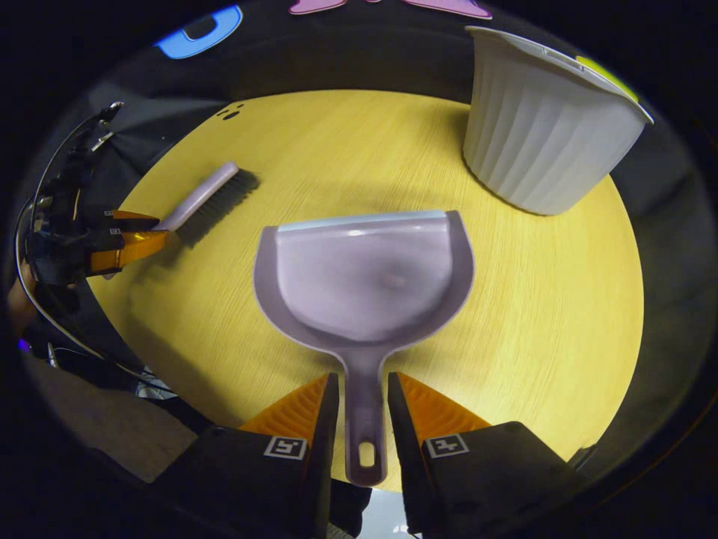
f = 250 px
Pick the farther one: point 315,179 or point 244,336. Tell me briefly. Point 315,179 lies farther out.
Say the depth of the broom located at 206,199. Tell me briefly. 0.197 m from the camera.
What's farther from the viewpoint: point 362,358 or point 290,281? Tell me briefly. My answer is point 290,281.
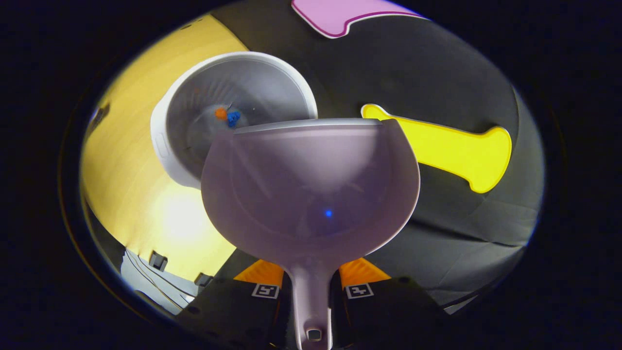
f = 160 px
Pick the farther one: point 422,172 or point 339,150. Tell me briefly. Point 422,172 lies farther out.
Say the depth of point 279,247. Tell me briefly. 0.125 m from the camera.
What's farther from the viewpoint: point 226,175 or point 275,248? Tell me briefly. My answer is point 226,175.
